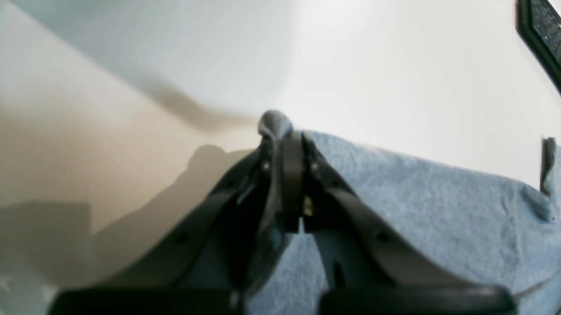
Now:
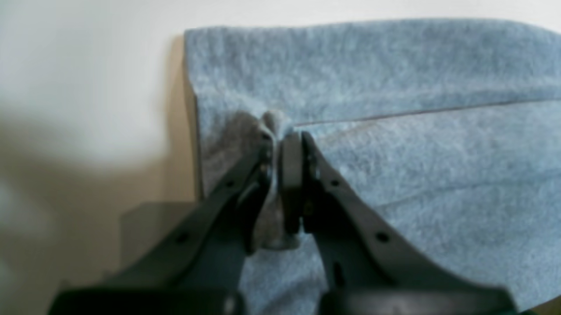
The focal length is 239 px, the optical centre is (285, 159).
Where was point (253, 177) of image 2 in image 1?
on the gripper
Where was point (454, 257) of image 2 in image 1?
out of view
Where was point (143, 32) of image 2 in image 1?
out of view
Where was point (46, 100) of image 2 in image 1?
out of view
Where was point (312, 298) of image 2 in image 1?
out of view
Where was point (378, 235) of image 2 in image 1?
on the gripper
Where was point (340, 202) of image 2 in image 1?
on the gripper
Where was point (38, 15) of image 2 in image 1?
out of view
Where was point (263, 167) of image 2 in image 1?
on the gripper
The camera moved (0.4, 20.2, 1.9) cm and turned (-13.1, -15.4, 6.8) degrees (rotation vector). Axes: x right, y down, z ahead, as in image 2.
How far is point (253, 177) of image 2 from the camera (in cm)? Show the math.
Match in image 1: it moves with the camera, so can't triangulate
Depth ~ 9.1 cm
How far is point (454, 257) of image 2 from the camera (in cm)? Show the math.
Match in image 1: out of view, so can't triangulate
Depth ~ 15.2 cm
